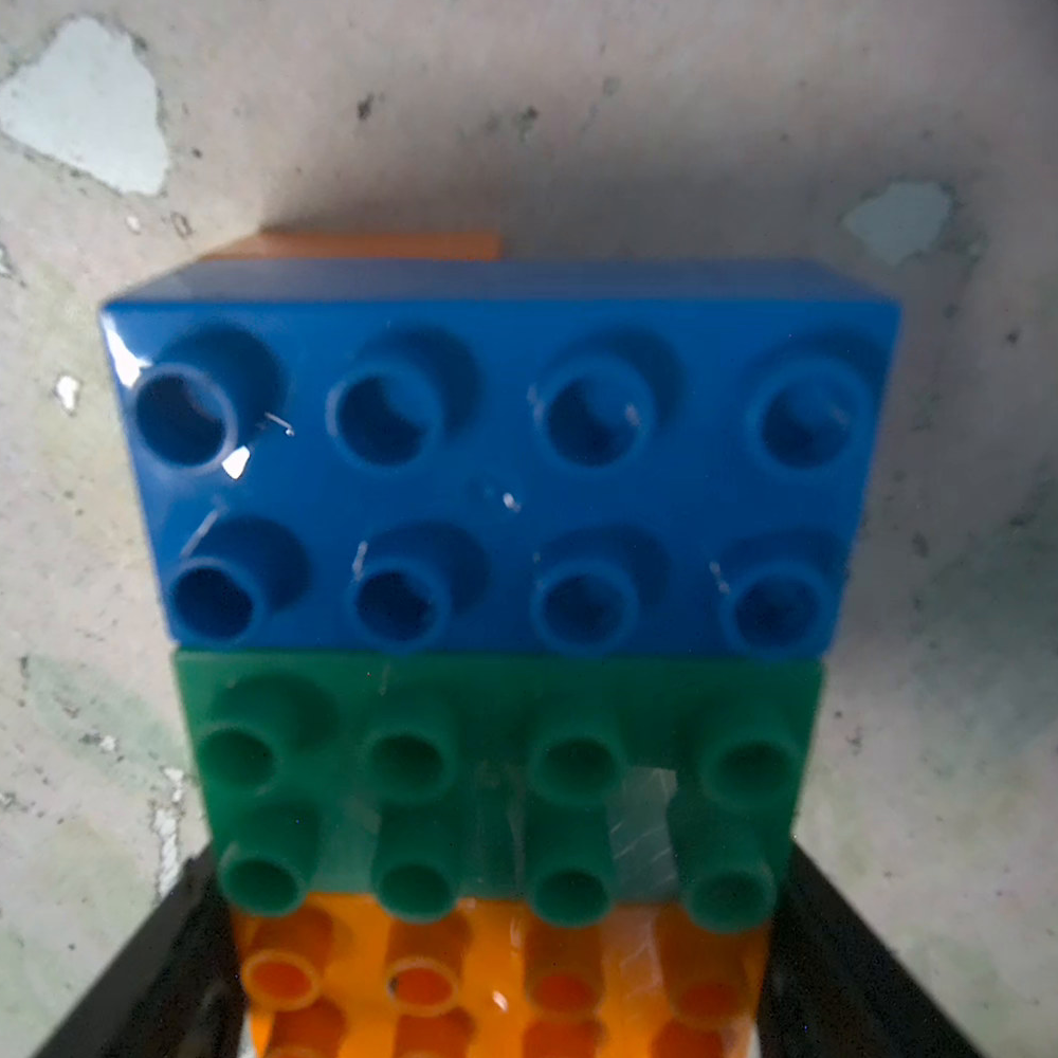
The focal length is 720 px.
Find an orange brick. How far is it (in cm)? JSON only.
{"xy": [496, 990], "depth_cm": 8.2}
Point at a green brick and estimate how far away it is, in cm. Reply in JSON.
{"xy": [496, 771], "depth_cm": 7.1}
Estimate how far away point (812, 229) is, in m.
0.082
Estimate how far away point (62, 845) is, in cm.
12.7
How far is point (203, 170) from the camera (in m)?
0.083
